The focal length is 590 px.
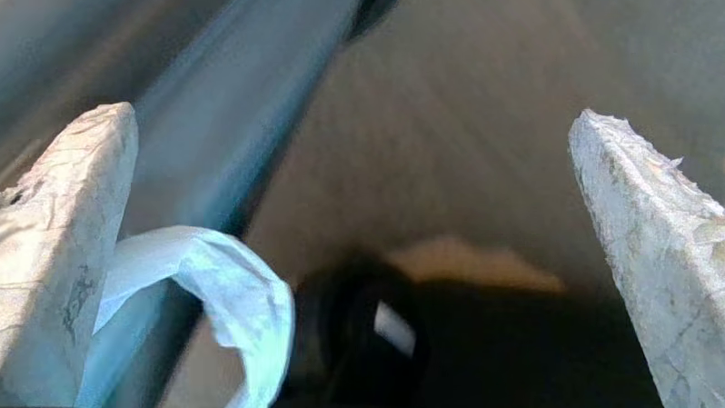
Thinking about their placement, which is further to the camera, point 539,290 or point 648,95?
point 539,290

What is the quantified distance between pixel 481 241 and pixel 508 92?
0.159 metres

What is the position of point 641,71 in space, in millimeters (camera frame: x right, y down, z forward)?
(157, -76, 342)

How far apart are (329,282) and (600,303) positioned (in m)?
0.221

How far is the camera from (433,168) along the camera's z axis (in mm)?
451

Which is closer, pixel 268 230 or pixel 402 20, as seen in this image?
pixel 402 20

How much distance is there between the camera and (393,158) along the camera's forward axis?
1.490 feet

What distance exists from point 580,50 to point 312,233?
30.8cm

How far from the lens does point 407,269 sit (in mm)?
557

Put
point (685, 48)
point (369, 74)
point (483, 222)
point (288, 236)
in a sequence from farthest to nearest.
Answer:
point (288, 236) → point (483, 222) → point (369, 74) → point (685, 48)

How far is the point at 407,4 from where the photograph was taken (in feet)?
1.140

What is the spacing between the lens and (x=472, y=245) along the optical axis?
50.7 cm

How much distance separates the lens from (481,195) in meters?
0.459

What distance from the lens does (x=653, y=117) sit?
364 mm

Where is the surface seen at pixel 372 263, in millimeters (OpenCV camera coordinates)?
(7, 56, 565)

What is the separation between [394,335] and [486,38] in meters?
0.257

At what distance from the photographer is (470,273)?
52.1 centimetres

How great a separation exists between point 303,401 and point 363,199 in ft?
0.553

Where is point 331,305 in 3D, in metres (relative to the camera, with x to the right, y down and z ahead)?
(-0.028, 0.086, 0.505)

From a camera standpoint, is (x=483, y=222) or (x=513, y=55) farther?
(x=483, y=222)

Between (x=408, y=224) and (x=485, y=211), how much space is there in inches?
2.85

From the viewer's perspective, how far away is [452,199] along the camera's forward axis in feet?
1.550

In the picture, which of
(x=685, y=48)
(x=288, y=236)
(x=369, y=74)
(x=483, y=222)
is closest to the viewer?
(x=685, y=48)
